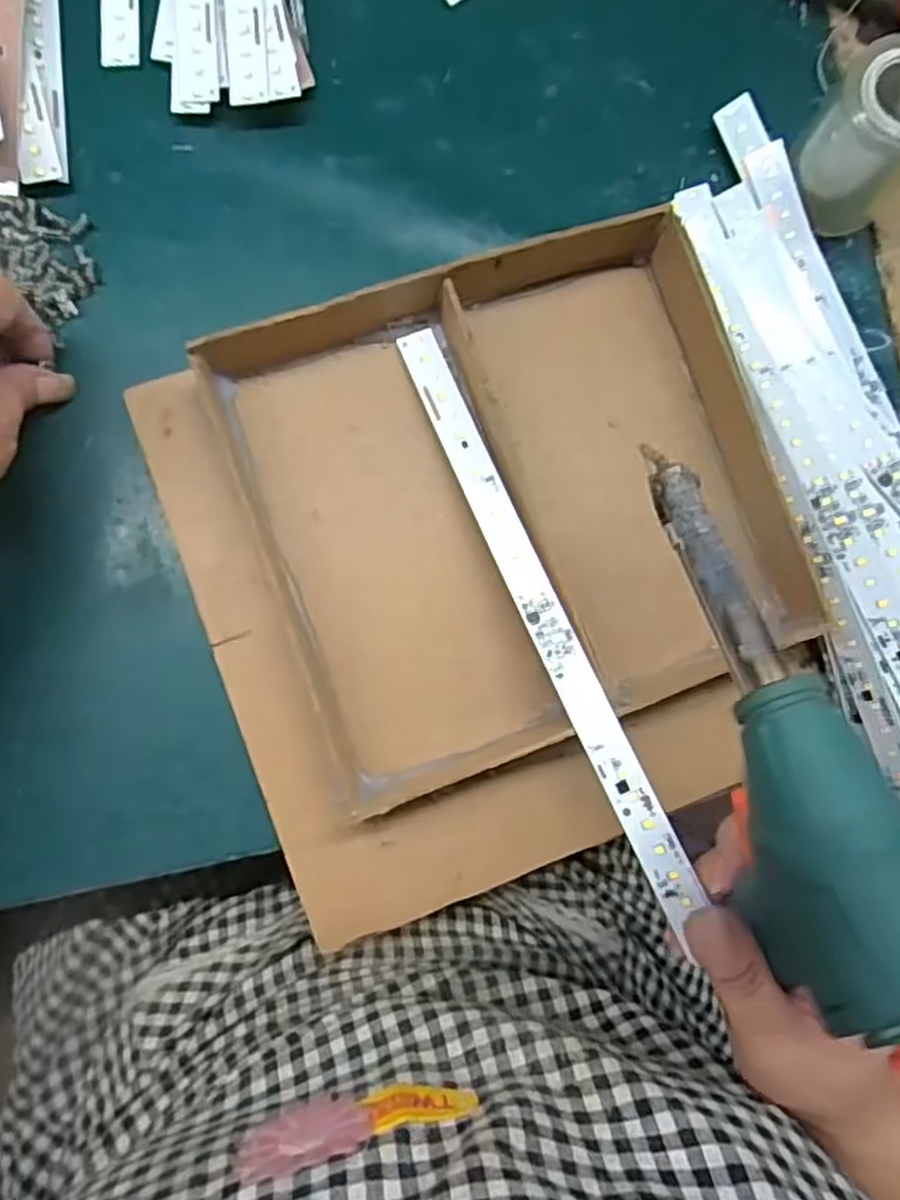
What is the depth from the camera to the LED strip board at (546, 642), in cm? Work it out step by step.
Opposite edges: (408, 334), (688, 918)
Real size parallel to the image plane ≈ 27.0 cm
Size in pixels = √((688 − 408)² + (918 − 334)²) = 648 px
Focal length ≈ 740 px
Depth = focal length × real size ÷ size in pixels = 740 × 27.0 ÷ 648 = 30.8 cm
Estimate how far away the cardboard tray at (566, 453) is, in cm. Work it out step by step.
Opposite edges: (274, 583), (748, 413)
Real size parallel to the image plane ≈ 21.8 cm
Size in pixels = √((748 − 274)² + (583 − 413)²) = 504 px
Depth = focal length × real size ÷ size in pixels = 740 × 21.8 ÷ 504 = 32.0 cm
